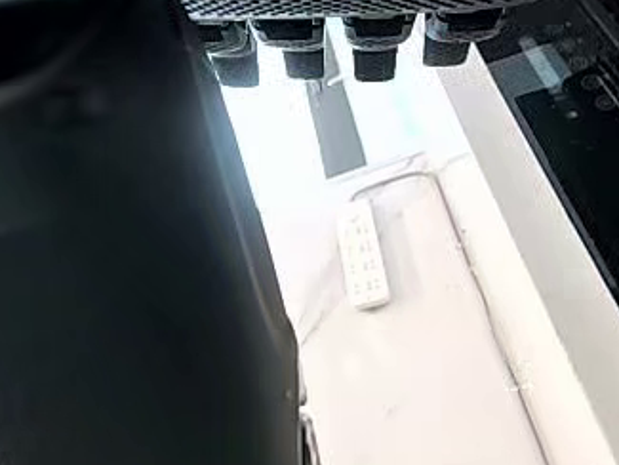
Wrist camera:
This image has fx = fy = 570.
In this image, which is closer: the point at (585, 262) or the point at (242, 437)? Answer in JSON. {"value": "point at (242, 437)"}
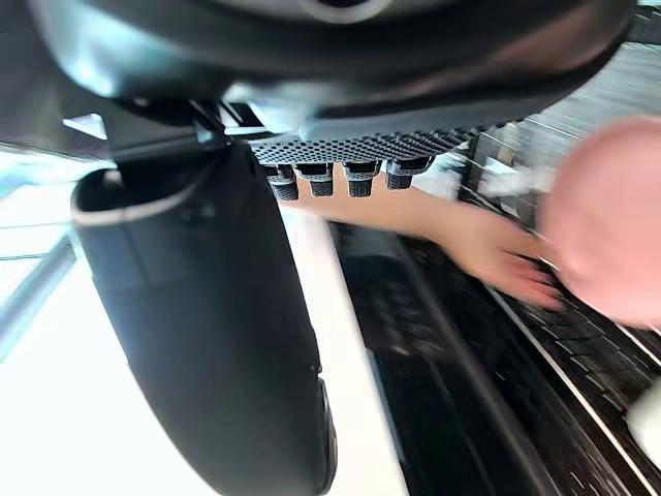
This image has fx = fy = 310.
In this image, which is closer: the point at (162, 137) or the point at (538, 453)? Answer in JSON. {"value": "point at (162, 137)"}
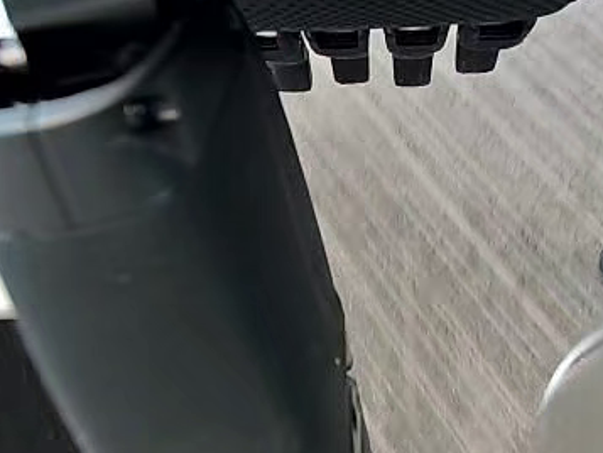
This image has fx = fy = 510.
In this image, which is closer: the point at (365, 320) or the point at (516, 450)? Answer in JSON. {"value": "point at (516, 450)"}
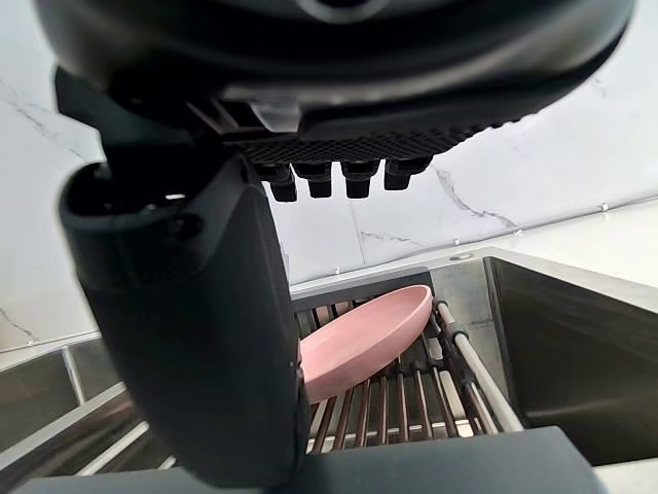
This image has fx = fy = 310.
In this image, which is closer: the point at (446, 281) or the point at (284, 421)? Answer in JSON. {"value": "point at (284, 421)"}
